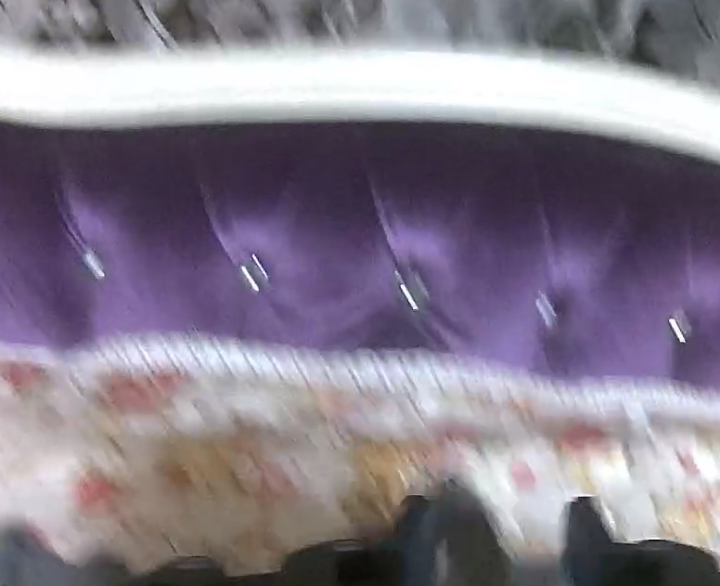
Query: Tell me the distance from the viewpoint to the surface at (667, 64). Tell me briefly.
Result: The scene depth at the surface at (667, 64) is 41.5 centimeters.
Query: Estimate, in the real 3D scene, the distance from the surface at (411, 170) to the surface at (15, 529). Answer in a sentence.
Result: A straight line from the surface at (411, 170) to the surface at (15, 529) would be 26.9 centimeters long.
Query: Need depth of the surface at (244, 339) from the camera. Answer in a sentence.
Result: Looking through the camera, the surface at (244, 339) is about 40.2 centimeters away.
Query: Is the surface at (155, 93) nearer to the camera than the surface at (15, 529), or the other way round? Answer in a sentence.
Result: Depth-wise, of the surface at (15, 529) and the surface at (155, 93), the nearer is the surface at (15, 529).
